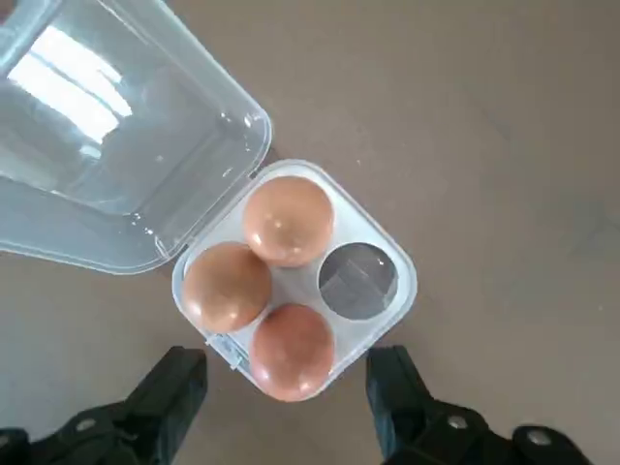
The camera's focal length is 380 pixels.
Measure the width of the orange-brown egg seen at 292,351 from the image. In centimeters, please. 4.0 cm.
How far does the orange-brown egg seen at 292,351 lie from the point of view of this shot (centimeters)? 17.8 cm.
